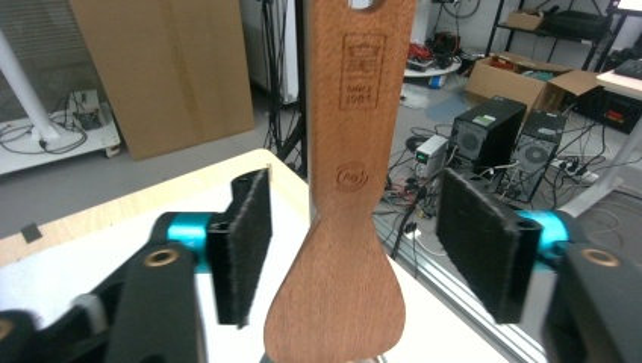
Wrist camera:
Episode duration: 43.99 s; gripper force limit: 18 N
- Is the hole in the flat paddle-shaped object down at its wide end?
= No, it's at the top, in the narrower part.
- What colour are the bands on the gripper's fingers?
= The bands are bright blue.
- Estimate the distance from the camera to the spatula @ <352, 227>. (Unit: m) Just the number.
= 0.12
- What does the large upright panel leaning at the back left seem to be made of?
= It seems to be made of cardboard.
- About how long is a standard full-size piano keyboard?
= A full 88-key piano keyboard is about 1.2 metres long.
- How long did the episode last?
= 43.99 s
